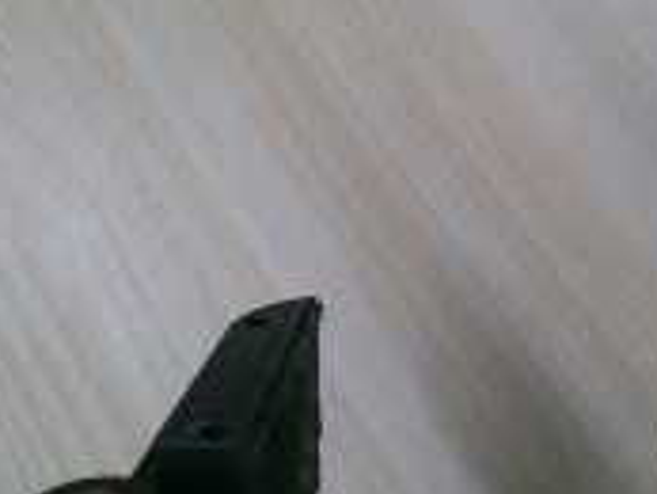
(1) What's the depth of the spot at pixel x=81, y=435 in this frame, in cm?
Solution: 16.2cm
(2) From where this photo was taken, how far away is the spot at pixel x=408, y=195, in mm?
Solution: 154mm
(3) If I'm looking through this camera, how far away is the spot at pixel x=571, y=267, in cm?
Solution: 14.4cm
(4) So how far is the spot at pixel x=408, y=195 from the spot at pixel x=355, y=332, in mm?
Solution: 27mm
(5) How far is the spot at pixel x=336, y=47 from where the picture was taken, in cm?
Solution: 16.2cm
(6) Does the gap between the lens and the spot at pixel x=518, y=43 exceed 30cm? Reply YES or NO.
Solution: NO
